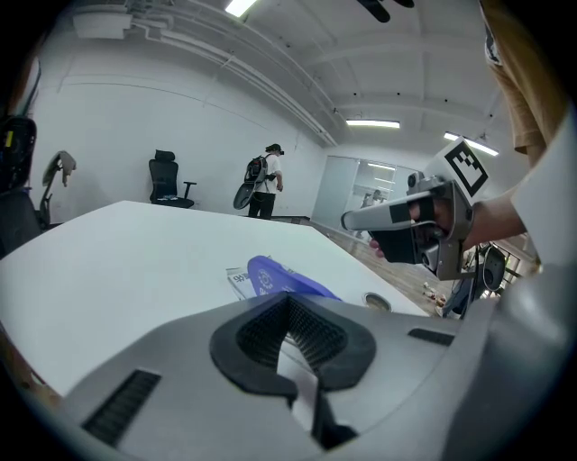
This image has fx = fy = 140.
- In this picture, how far from the camera is the spot at pixel (291,119)? I need it in m.
- 2.85 metres
- whats closer to the camera the spot at pixel (358,133) or the spot at pixel (372,257)
- the spot at pixel (372,257)
- Looking at this photo, what's the depth of the spot at pixel (199,277)? I need it in m.
- 0.19 metres
- Quick one: depth of the spot at pixel (304,246)? I need it in m.
- 0.43 metres
- what is distance of the spot at pixel (270,126) to the camera
I need it in m.
- 2.56 metres
- Checking: how far is the spot at pixel (221,202) from my camera right now? I need it in m.
- 2.51 metres
- What's the distance between the spot at pixel (358,133) and the spot at pixel (221,202)? I need it in m.
- 4.32 metres
